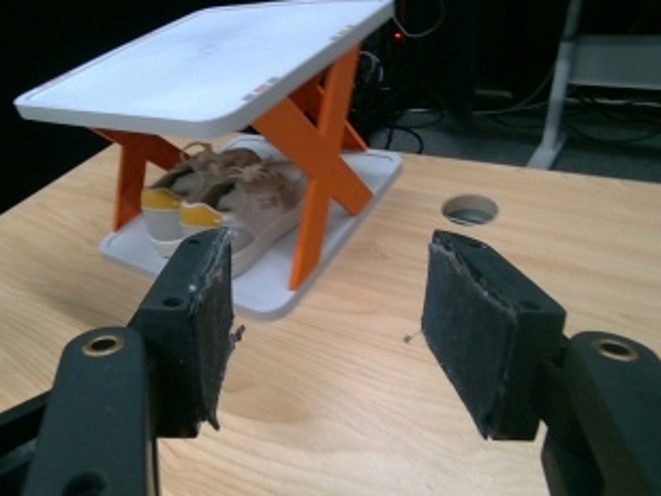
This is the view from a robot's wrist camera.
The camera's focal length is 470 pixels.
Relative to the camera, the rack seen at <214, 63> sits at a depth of 361 mm.
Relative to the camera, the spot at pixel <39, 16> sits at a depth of 900 mm.
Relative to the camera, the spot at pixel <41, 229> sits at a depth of 529 mm.
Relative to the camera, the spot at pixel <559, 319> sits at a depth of 74 mm.
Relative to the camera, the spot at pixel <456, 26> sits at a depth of 1533 mm.
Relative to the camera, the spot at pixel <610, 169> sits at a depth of 1571 mm.
